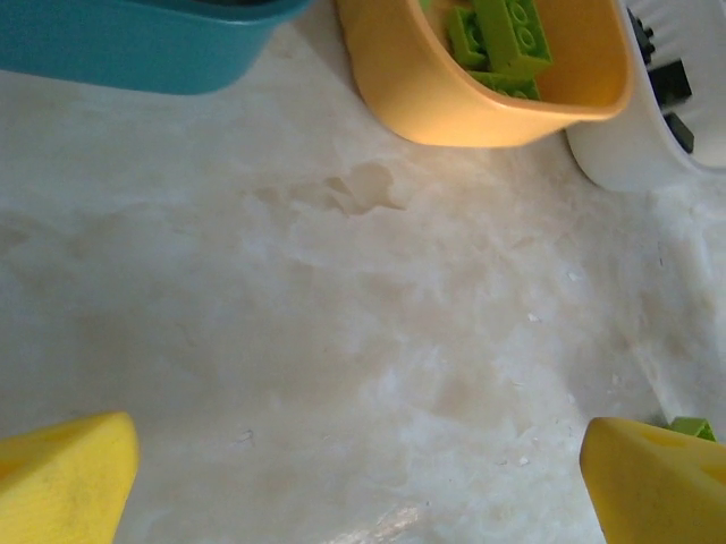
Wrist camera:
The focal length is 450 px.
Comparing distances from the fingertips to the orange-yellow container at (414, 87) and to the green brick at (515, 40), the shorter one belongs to the orange-yellow container.
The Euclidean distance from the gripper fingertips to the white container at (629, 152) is 28 centimetres.
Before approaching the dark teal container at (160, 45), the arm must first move 7 centimetres to the left and 8 centimetres up.
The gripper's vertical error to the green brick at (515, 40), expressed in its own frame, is 8 centimetres up.
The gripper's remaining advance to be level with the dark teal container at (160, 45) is 9 centimetres.
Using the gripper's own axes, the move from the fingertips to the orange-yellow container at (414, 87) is 2 centimetres to the right, 6 centimetres up and 15 centimetres forward.
